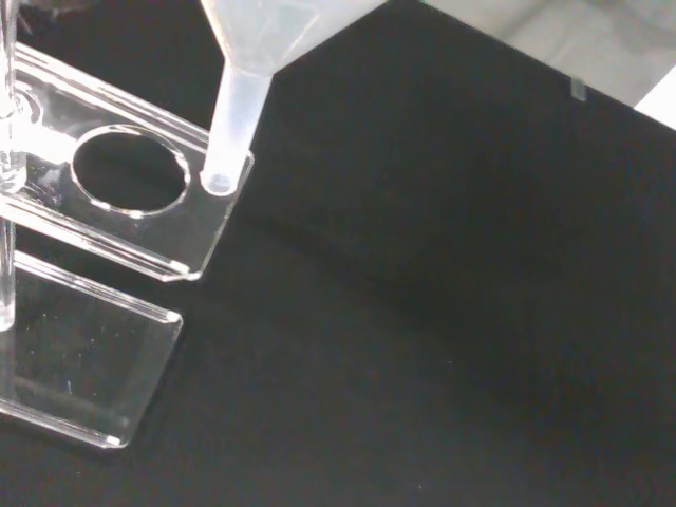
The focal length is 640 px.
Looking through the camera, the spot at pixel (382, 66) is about 69.9 cm away.
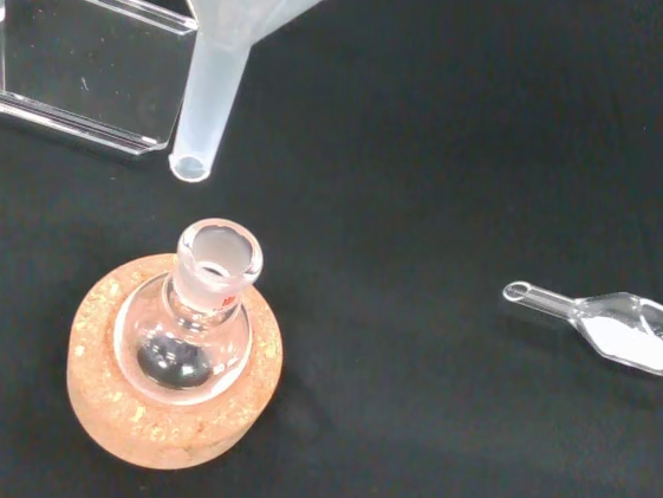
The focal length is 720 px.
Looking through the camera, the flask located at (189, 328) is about 24.5 cm away.
